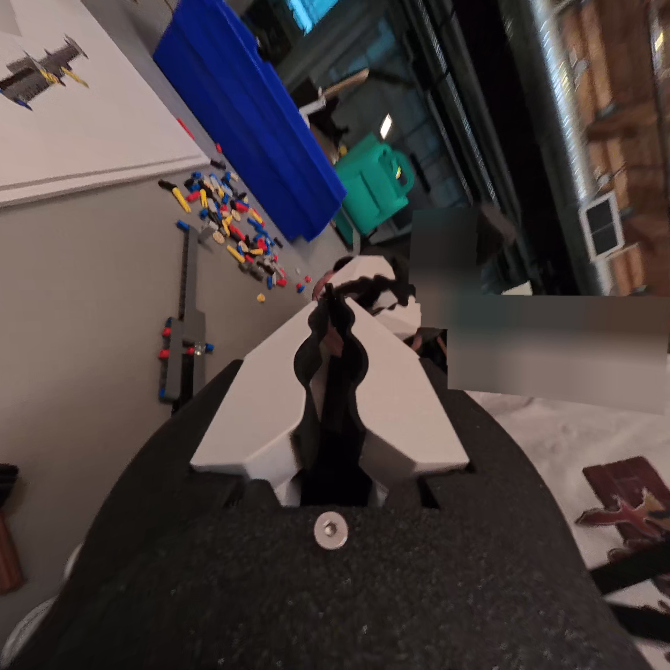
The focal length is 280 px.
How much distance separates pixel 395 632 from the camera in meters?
0.039

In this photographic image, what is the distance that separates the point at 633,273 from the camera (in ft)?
12.270

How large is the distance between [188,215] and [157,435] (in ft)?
0.800

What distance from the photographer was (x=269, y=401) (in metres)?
0.080

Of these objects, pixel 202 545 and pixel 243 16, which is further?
pixel 243 16

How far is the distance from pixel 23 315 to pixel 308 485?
193mm

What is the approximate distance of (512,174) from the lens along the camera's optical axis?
4.399 meters

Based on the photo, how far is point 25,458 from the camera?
0.334 feet

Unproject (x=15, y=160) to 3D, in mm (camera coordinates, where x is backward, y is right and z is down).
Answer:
(-144, -164, -90)

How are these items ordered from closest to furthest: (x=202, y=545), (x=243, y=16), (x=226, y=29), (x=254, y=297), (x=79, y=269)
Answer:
1. (x=202, y=545)
2. (x=79, y=269)
3. (x=254, y=297)
4. (x=226, y=29)
5. (x=243, y=16)

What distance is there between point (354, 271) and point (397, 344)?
0.097 metres

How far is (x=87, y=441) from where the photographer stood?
0.119 metres

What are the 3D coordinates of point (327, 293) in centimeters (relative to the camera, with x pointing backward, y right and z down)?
(-14.4, -0.4, -2.1)

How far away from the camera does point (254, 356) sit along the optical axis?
9.7 cm

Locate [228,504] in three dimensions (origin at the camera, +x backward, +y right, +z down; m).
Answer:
(-0.057, -0.022, 0.035)

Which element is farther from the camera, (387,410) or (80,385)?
(80,385)

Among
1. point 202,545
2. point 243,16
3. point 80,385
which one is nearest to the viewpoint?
point 202,545

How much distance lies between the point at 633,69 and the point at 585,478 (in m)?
4.574

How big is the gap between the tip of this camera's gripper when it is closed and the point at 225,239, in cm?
19.7

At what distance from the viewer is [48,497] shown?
10.2 cm

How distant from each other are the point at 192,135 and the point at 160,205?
176 mm

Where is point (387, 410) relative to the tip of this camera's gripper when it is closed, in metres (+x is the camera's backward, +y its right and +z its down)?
(0.075, 0.014, 0.035)

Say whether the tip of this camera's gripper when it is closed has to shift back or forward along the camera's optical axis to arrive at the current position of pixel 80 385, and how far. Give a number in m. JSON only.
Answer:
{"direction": "back", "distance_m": 0.026}

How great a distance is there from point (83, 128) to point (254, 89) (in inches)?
9.02

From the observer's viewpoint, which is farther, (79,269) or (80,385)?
(79,269)

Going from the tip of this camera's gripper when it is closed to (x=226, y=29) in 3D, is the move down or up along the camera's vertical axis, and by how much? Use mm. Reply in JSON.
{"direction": "up", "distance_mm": 329}

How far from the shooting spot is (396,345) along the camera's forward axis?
0.103 m
